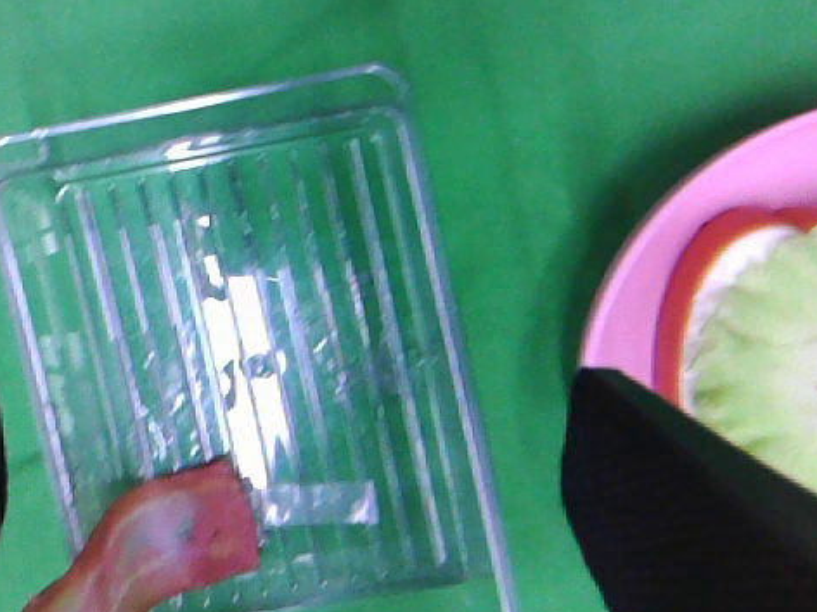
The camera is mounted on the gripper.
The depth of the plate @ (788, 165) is 28 cm.
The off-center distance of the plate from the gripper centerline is 17 cm to the right.
